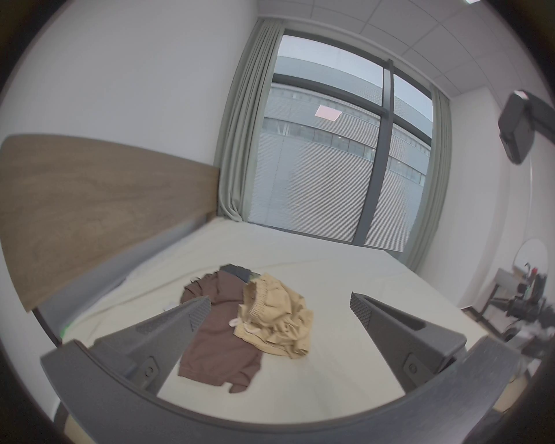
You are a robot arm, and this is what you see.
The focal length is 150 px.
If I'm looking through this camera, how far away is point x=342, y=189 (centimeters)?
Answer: 154.6 centimeters
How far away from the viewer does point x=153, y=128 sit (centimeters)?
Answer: 48.9 centimeters
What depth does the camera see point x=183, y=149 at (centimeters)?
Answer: 77.2 centimeters
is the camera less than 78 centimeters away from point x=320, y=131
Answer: no
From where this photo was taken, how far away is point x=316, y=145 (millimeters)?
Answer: 1420 millimeters
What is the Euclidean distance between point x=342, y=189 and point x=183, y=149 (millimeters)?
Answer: 1500 millimeters
